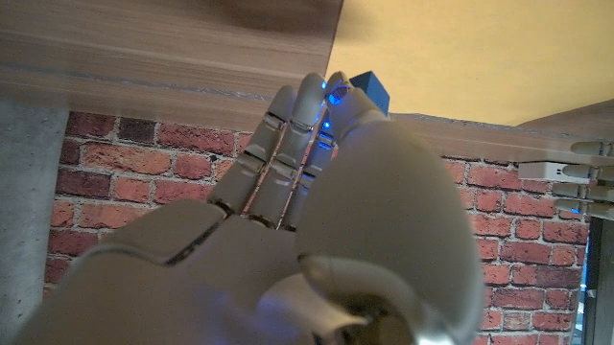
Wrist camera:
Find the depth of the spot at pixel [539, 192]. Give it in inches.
About 26.1 in

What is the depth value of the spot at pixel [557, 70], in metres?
About 0.181 m

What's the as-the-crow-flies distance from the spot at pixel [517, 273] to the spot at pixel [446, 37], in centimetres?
About 83.1 cm

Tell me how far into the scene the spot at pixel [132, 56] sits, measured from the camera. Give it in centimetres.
About 22.3 cm

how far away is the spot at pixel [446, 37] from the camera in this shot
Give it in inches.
About 6.1 in

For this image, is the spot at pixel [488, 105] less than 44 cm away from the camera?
Yes

